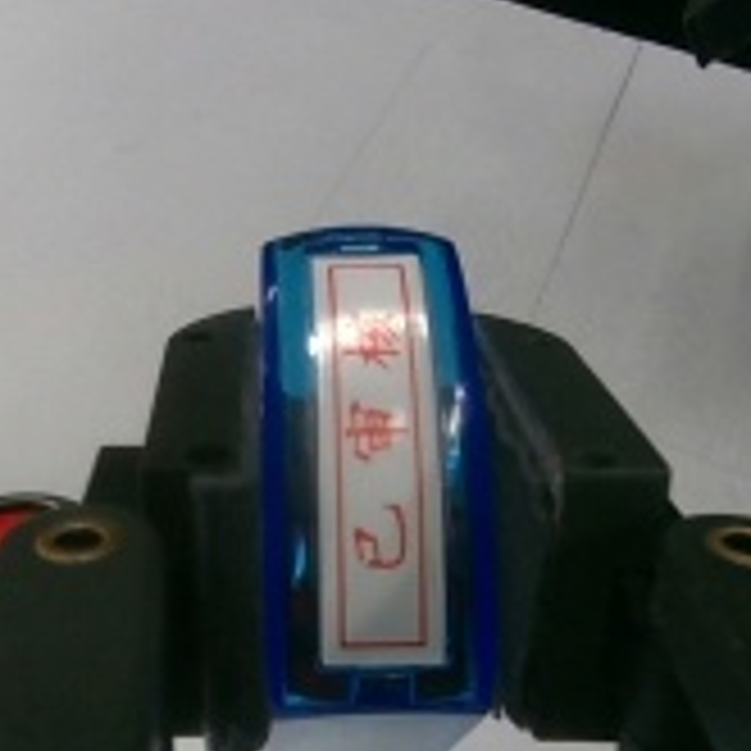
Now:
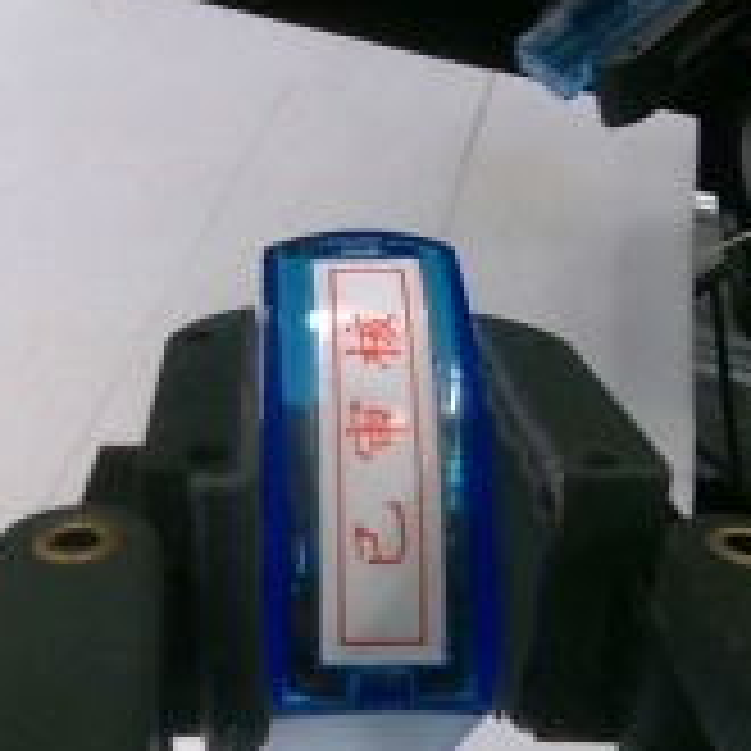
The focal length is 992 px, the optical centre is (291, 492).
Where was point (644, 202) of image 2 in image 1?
out of view
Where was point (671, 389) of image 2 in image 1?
out of view
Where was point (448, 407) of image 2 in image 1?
moved
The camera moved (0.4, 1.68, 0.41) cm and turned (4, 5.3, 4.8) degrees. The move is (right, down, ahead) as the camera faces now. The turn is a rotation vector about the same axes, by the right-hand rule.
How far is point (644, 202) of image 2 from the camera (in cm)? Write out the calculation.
Match in image 1: out of view, so can't triangulate
Estimated depth ≈ 44.7 cm
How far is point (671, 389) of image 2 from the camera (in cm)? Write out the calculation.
Match in image 1: out of view, so can't triangulate
Estimated depth ≈ 37.0 cm
